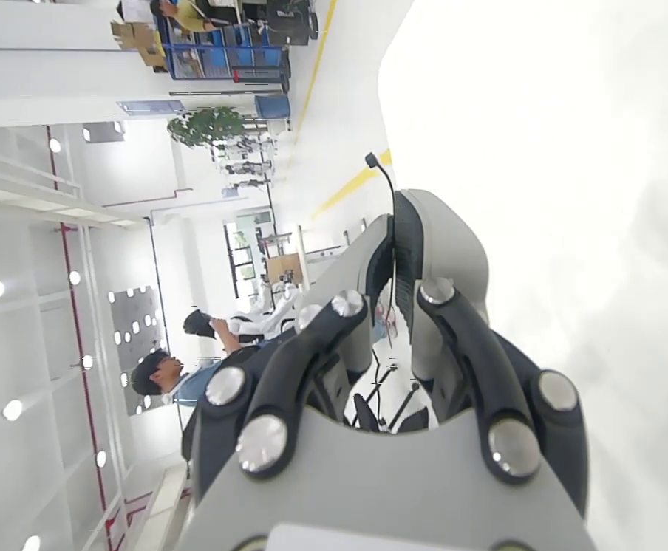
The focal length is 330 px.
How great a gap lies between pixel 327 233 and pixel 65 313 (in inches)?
173.88

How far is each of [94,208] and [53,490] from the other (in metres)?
3.748

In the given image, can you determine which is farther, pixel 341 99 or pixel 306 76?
pixel 306 76

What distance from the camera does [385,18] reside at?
1689 millimetres

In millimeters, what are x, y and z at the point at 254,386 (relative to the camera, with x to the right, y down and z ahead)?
(-16, 23, 83)

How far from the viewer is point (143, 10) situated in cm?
383.6

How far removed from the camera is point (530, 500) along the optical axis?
55 millimetres

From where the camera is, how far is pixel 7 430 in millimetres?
4903

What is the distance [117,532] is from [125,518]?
6.80 inches

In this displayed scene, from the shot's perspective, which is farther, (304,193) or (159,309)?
(159,309)

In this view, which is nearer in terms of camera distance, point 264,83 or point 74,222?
point 264,83

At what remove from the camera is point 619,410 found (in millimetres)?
223

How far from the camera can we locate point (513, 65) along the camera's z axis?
220 millimetres

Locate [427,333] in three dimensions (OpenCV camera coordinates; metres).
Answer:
(0.025, 0.015, 0.088)

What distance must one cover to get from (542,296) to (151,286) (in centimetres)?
706.8

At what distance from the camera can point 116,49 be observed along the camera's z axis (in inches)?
166.83

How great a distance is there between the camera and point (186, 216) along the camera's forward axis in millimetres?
6479

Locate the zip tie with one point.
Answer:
(372, 161)
